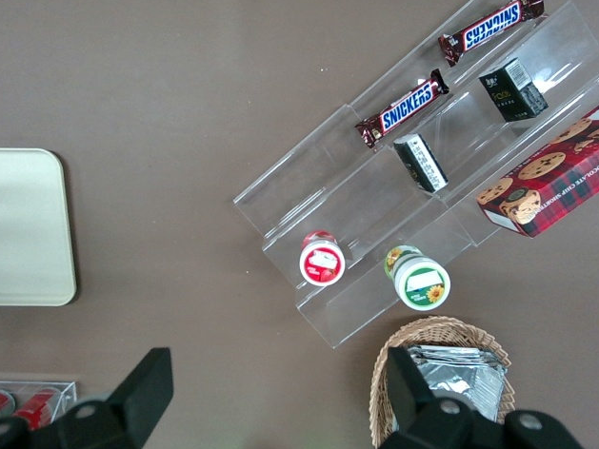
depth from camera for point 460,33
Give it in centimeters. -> 50.4 centimeters.
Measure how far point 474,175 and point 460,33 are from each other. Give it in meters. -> 0.194 meters.
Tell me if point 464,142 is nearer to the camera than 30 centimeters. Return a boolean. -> False
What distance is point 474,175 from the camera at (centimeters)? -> 54.9 centimeters.
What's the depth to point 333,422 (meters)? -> 0.673 meters.
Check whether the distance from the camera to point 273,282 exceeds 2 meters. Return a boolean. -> False
